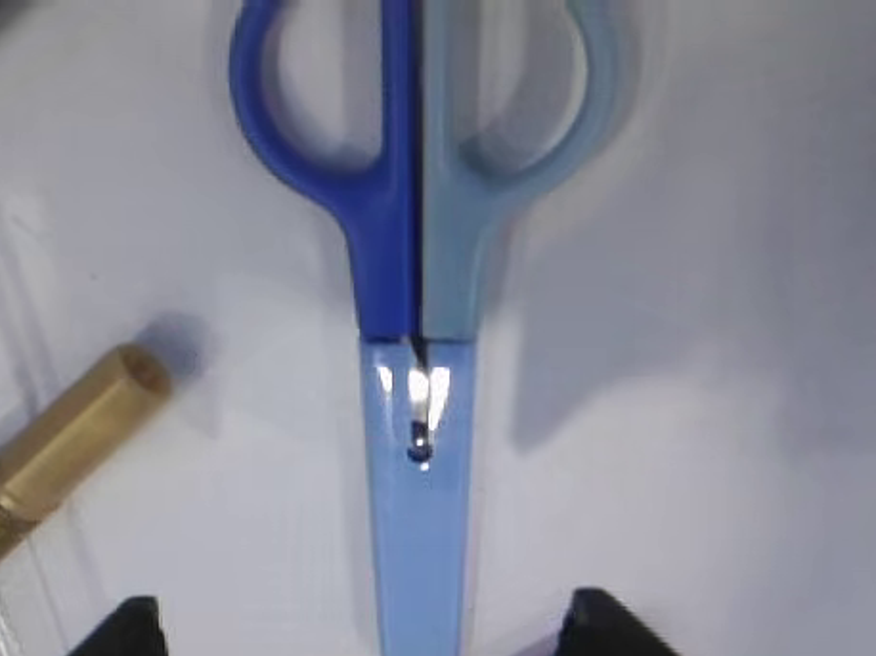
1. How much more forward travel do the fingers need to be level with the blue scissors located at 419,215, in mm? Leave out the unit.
38
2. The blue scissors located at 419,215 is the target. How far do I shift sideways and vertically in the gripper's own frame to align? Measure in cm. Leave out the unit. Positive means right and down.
1.0, -4.4
